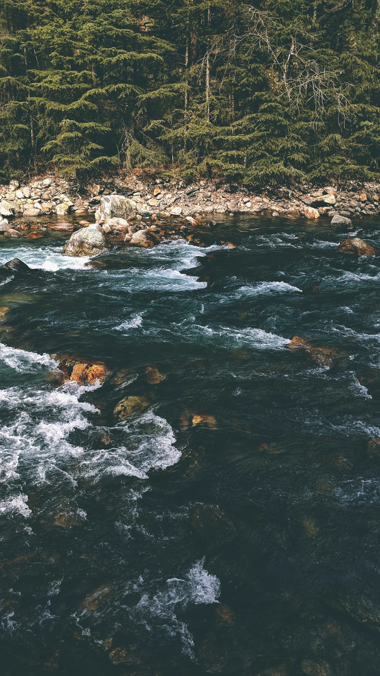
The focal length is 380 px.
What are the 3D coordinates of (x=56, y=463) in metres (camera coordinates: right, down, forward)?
(-1.79, 1.67, 5.11)

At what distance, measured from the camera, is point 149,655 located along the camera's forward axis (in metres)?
3.19

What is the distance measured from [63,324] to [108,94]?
65.1 ft

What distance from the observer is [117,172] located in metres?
24.7

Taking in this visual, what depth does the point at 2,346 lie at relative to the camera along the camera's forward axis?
26.6 feet

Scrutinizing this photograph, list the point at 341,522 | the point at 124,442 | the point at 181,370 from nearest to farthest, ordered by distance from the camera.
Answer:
the point at 341,522, the point at 124,442, the point at 181,370

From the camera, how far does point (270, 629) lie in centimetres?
336

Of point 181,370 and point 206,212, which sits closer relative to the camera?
point 181,370

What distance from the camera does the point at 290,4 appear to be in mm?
21906

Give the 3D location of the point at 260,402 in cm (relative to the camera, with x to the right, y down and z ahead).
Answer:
(119, 107, 639)

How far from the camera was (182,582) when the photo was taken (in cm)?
375

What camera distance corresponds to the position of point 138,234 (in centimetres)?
1611

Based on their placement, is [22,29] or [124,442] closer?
[124,442]

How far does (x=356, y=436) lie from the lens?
5.55m

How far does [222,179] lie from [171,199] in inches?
151

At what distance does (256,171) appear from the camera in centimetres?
2209

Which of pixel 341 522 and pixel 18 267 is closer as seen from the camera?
pixel 341 522

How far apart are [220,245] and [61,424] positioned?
11.5 meters

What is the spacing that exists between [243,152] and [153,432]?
69.4 ft

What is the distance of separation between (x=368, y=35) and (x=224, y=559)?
1236 inches

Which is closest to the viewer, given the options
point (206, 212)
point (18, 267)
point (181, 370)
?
point (181, 370)

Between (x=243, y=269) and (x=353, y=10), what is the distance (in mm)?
22905

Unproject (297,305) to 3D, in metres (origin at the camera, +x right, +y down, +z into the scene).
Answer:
(2.87, -0.86, 10.20)
